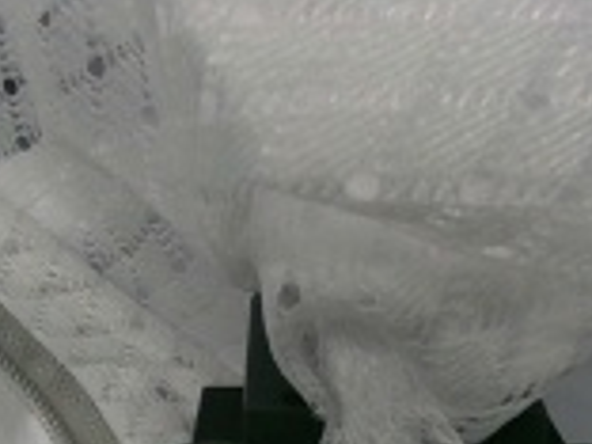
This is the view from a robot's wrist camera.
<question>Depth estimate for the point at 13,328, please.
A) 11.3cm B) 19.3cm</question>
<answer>A</answer>
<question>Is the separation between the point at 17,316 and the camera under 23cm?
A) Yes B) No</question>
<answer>A</answer>
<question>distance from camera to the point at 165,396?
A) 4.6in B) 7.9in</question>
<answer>A</answer>
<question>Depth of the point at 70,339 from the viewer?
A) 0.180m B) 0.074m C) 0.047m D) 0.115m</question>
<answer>D</answer>
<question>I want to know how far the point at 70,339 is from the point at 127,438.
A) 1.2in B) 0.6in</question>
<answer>B</answer>
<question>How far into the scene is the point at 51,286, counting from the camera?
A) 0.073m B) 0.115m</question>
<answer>B</answer>
